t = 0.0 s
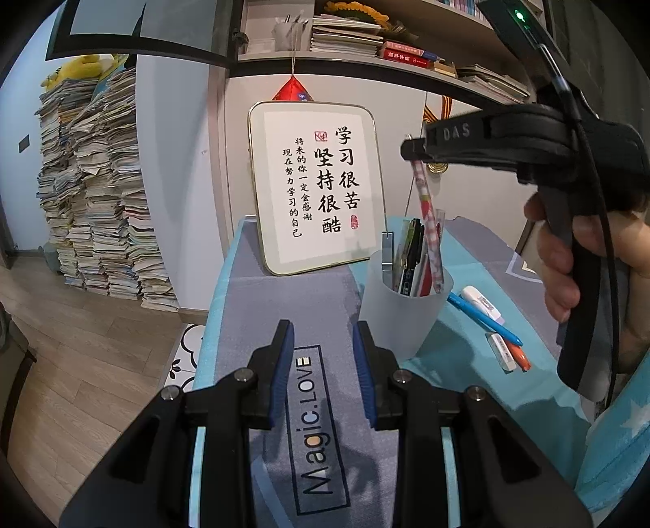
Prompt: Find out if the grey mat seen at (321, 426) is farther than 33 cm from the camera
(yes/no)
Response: No.

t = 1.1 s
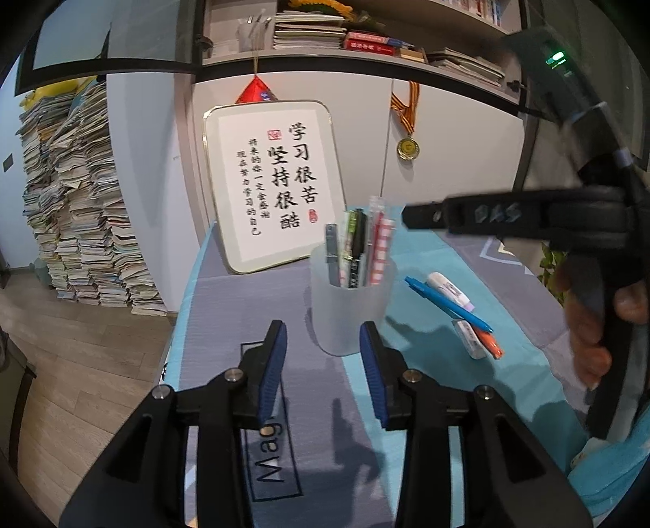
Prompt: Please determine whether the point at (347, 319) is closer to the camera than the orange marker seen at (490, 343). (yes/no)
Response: Yes.

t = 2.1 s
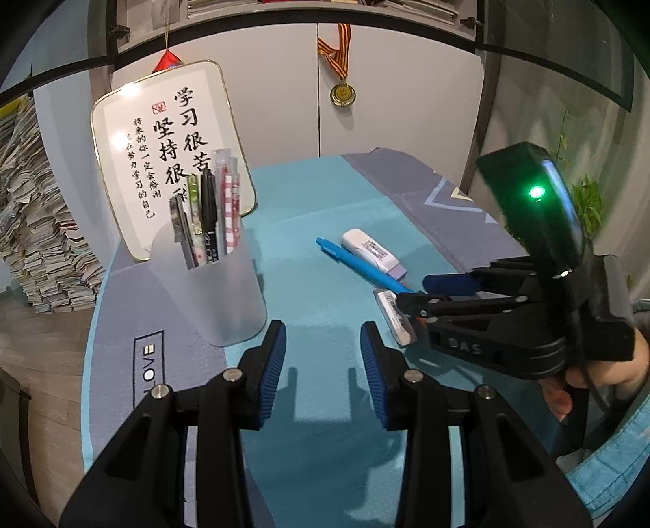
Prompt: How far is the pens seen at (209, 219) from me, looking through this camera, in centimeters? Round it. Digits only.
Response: 17

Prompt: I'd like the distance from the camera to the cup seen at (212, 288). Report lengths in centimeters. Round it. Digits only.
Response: 14

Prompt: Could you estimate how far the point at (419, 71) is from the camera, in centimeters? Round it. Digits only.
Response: 49

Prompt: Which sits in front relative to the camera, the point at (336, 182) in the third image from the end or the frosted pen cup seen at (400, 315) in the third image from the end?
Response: frosted pen cup seen at (400, 315) in the third image from the end

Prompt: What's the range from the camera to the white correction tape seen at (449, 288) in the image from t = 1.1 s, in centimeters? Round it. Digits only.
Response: 30

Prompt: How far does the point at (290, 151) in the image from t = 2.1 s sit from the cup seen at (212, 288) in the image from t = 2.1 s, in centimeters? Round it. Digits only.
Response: 55

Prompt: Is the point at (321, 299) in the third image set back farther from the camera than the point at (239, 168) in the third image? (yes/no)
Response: No.

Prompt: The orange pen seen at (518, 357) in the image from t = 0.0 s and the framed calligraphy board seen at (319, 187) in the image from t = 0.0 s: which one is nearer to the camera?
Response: orange pen

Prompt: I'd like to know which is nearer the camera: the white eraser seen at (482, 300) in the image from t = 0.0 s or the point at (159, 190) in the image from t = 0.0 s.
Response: white eraser seen at (482, 300) in the image from t = 0.0 s

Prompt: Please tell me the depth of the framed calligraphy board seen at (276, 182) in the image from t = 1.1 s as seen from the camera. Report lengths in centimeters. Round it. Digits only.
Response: 33

